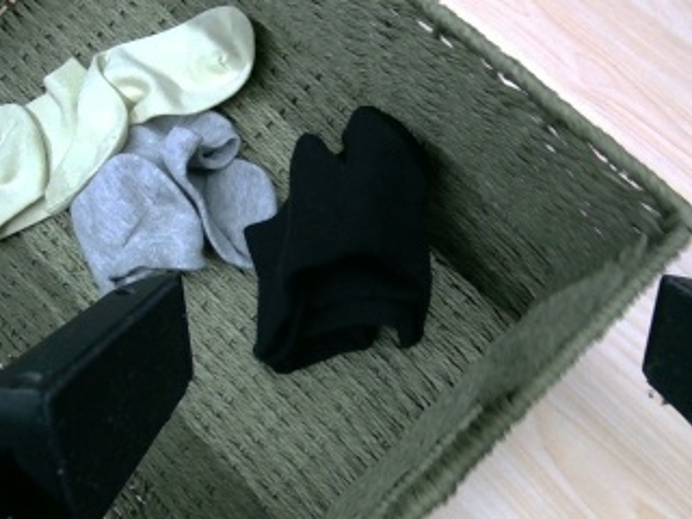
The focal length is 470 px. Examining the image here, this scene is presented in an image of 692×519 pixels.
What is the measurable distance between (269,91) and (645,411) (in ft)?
0.931

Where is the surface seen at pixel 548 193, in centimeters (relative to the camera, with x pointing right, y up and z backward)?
(8.7, 2.9, -19.7)

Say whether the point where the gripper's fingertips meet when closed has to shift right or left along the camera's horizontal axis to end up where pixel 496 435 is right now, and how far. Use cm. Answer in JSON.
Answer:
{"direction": "right", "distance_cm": 3.0}

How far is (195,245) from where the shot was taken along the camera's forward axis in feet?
0.851

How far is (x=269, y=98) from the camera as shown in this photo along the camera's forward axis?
11.49 inches

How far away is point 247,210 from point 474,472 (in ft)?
0.633

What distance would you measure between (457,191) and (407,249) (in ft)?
0.290

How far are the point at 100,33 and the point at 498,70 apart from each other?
0.906ft

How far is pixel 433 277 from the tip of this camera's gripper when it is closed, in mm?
157

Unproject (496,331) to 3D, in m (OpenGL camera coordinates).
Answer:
(0.083, -0.040, -0.255)

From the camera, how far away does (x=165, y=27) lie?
31.0cm

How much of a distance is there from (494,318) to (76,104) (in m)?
0.280

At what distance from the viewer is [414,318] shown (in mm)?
225

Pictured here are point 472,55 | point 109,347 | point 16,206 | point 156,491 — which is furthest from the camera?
point 16,206

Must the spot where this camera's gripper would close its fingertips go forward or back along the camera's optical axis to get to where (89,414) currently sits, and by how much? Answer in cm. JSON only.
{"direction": "back", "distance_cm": 4.9}

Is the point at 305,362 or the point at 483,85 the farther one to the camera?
the point at 305,362

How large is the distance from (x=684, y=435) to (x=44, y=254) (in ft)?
1.255

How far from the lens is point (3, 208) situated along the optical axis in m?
0.290

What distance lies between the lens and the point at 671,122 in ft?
0.859

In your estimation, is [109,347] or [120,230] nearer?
[109,347]

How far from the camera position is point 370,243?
0.595 ft

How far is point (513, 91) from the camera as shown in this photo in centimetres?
16.3

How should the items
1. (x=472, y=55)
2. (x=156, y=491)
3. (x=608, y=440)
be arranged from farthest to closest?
(x=156, y=491)
(x=608, y=440)
(x=472, y=55)

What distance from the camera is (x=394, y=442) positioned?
0.253 metres

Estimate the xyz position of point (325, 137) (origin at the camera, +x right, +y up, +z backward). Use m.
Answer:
(-0.012, 0.074, -0.284)

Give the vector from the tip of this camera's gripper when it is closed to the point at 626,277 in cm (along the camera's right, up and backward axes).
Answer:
(7.5, 0.0, -3.5)

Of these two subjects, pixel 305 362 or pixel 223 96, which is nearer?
pixel 305 362
